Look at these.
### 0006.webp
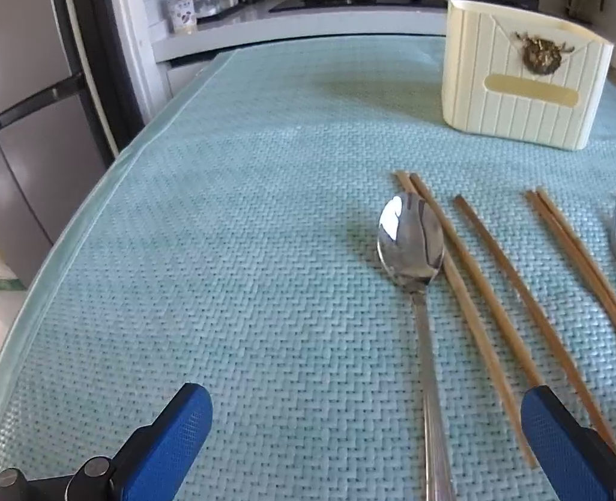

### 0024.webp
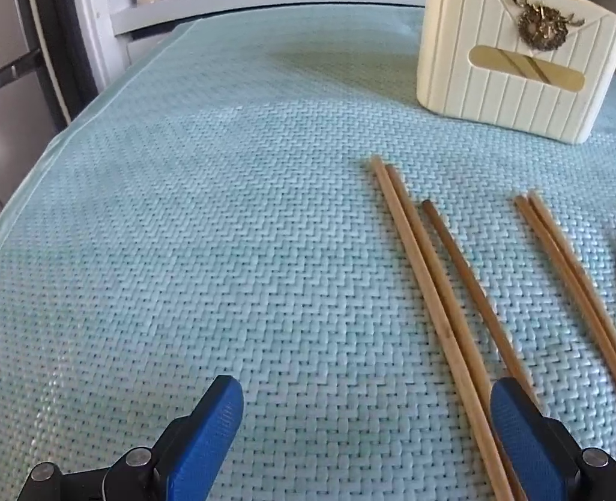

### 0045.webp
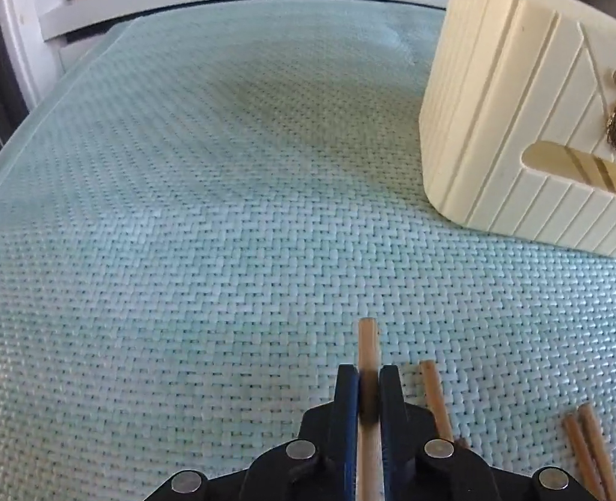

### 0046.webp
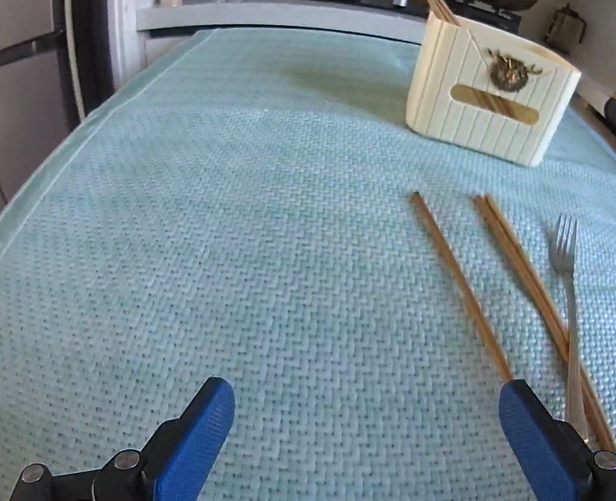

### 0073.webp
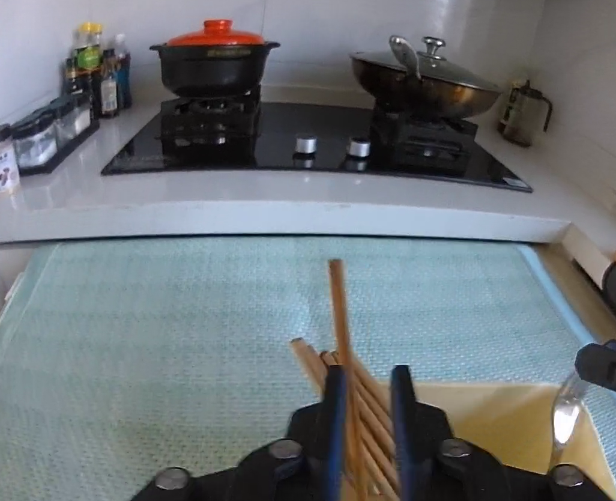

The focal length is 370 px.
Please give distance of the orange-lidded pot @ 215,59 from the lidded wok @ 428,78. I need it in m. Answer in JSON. {"result_m": 0.356}
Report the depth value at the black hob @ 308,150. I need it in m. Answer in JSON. {"result_m": 0.568}
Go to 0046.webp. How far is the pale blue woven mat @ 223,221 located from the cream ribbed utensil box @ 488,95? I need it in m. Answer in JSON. {"result_m": 0.268}
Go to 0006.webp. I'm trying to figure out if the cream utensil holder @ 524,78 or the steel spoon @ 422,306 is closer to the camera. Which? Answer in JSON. {"result": "steel spoon"}
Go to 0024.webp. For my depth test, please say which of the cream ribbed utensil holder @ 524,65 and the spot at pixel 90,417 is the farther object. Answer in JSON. {"result": "cream ribbed utensil holder @ 524,65"}
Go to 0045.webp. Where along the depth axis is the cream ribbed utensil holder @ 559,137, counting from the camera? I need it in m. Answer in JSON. {"result_m": 0.126}
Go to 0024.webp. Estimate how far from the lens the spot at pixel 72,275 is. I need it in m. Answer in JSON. {"result_m": 0.189}
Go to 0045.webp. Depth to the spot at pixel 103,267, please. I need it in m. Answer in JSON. {"result_m": 0.171}
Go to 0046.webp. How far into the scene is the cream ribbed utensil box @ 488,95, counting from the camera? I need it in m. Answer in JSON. {"result_m": 0.306}
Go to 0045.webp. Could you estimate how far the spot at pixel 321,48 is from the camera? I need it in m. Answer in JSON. {"result_m": 0.326}
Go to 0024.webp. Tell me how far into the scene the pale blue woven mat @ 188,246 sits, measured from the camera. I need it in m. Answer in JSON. {"result_m": 0.194}
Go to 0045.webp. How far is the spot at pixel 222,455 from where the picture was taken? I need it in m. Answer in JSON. {"result_m": 0.120}
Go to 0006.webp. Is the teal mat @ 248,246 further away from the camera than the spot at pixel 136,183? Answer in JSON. {"result": false}
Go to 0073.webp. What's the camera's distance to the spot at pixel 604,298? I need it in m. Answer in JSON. {"result_m": 0.436}
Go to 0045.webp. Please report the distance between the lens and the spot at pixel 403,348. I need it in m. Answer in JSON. {"result_m": 0.146}
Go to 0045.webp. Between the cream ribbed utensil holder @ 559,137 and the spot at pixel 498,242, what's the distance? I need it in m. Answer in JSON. {"result_m": 0.071}
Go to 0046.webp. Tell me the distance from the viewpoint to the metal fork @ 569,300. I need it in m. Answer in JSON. {"result_m": 0.210}
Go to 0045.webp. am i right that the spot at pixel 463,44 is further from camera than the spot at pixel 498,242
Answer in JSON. {"result": false}
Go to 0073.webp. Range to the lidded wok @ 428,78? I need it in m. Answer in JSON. {"result_m": 0.543}
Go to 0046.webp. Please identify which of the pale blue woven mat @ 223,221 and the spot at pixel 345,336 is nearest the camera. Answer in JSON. {"result": "spot at pixel 345,336"}
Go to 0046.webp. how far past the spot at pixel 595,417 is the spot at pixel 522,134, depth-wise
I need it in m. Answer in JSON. {"result_m": 0.173}
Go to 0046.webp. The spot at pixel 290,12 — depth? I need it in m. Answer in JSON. {"result_m": 0.629}
